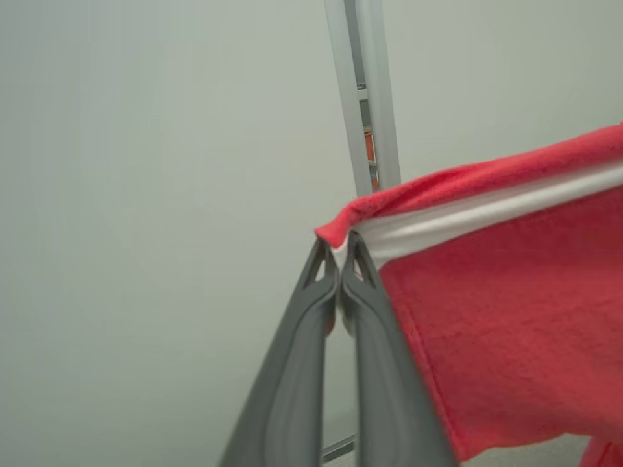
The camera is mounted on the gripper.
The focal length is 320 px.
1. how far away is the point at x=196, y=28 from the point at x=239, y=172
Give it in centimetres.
19.7 cm
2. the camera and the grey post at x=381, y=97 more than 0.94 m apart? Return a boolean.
False
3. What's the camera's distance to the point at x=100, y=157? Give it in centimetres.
43.2 cm
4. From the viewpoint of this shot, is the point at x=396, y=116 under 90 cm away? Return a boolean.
True
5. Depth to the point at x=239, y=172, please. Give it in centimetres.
47.8 cm
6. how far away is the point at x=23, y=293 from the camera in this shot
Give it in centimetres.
46.0 cm
